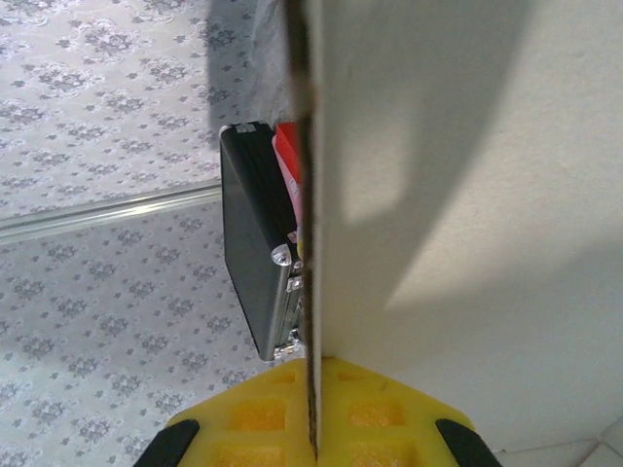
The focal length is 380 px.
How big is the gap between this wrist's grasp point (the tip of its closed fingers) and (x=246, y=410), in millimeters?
26

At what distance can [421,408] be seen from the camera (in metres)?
0.067

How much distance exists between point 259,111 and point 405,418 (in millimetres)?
496

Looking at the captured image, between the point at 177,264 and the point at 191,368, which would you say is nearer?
the point at 191,368

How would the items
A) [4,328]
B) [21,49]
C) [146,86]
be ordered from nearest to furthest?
1. [21,49]
2. [146,86]
3. [4,328]

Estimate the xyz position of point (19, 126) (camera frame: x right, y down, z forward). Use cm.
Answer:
(-41.0, -15.0, 52.6)

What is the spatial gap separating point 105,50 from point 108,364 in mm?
562

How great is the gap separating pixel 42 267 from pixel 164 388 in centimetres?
34.3

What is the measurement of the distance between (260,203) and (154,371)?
53.0 centimetres

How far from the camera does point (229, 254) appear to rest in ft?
2.007

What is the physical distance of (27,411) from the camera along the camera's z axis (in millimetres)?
668

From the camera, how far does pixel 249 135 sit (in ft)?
1.468

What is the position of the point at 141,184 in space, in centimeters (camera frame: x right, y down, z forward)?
(-35.4, -10.3, 78.3)

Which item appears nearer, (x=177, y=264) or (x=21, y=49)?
(x=21, y=49)

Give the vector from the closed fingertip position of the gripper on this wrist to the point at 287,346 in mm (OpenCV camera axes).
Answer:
(-37, 126, 449)

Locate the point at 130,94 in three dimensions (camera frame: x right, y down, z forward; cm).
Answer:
(-26.1, -20.0, 54.1)

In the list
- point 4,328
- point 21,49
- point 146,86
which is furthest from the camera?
point 4,328

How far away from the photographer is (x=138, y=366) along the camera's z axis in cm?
73.6

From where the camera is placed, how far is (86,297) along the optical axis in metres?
0.753

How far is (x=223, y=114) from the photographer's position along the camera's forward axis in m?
0.655

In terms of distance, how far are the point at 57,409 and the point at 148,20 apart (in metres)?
0.671

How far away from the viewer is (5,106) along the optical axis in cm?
48.6

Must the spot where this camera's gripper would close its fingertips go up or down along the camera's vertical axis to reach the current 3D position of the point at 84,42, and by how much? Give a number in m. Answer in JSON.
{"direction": "up", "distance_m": 0.259}

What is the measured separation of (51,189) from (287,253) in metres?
0.571

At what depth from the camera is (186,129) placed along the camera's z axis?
2.173 feet

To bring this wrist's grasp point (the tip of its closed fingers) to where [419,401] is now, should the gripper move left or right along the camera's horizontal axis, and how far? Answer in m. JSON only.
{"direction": "right", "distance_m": 0.018}

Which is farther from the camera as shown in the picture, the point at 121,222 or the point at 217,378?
the point at 121,222
